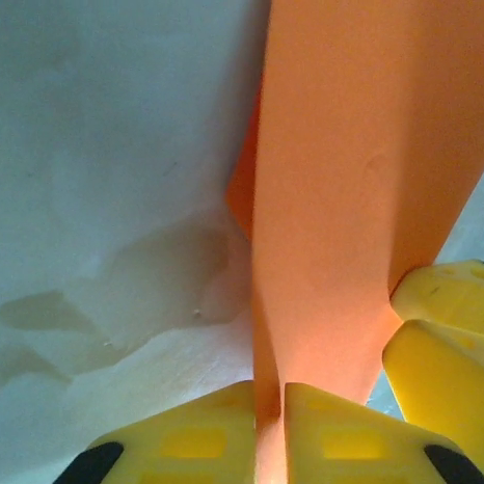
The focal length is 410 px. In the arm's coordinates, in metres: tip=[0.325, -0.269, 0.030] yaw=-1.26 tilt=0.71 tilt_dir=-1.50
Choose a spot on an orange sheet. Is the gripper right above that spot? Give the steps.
Orange sheet: at (392, 98)
Spot straight below the gripper: (237, 363)
Error right in the picture ≈ 0.042 m
Error up in the picture ≈ 0.059 m
Picture right, in the arm's axes = (cos(yaw), sin(yaw)) = (cos(-1.26), sin(-1.26)) = (0.306, -0.952)
Picture up, in the arm's axes = (-sin(yaw), cos(yaw)) = (0.952, 0.306)
Move = error right × picture right + error up × picture up = 0.042 × (0.306, -0.952) + 0.059 × (0.952, 0.306) = (0.069, -0.022) m
Goal = tip + move = (0.325, -0.269) + (0.069, -0.022) = (0.394, -0.291) m
Distance to move = √(0.069² + (-0.022)²) = 0.072 m
Lined up (within 0.02 m)? 0.072 ≥ 0.02, so no
